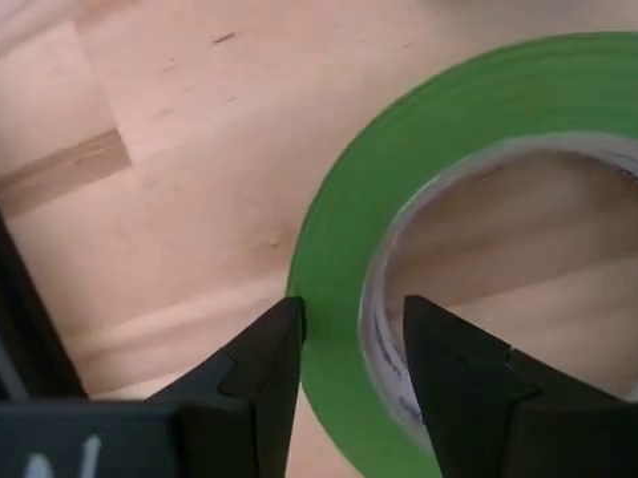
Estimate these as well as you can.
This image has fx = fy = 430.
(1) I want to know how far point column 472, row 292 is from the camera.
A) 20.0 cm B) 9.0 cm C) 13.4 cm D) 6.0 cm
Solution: C) 13.4 cm
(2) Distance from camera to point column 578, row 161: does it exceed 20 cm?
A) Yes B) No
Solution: B) No
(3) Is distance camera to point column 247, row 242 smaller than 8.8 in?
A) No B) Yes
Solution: B) Yes
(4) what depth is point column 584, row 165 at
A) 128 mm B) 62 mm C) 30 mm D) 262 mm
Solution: A) 128 mm
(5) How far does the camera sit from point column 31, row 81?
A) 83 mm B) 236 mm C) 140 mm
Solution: C) 140 mm
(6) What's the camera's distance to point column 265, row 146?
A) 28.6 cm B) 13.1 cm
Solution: B) 13.1 cm
